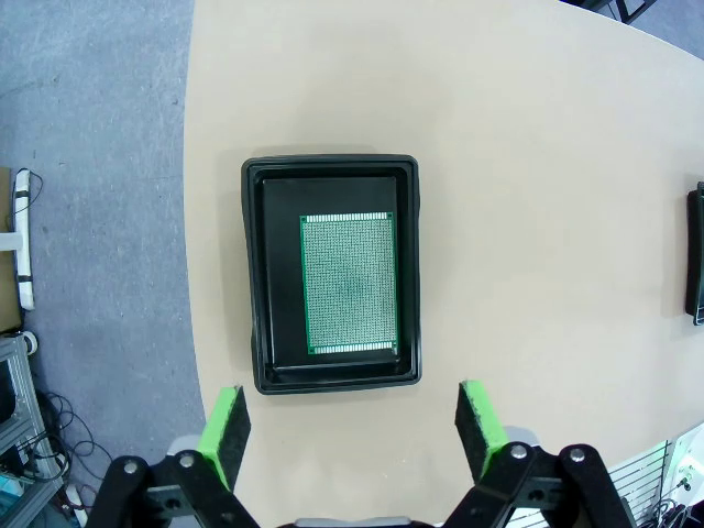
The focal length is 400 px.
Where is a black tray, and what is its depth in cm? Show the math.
Pixel: (287, 187)
Edge pixels: (330, 155), (332, 389)
Span in the image = √((332 − 330)² + (389 − 155)²) = 234 px
Real span ≈ 18.9 cm
Distance from the camera = focal length × real span ÷ span in the image = 400 × 18.9 ÷ 234 = 32.3 cm
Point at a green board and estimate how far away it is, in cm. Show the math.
Pixel: (348, 250)
Edge pixels: (347, 214), (352, 351)
Span in the image = √((352 − 347)² + (351 − 214)²) = 137 px
Real span ≈ 11.8 cm
Distance from the camera = focal length × real span ÷ span in the image = 400 × 11.8 ÷ 137 = 34.5 cm
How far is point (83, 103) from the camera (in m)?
1.044
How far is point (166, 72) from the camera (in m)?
1.077
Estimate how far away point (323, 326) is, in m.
0.339
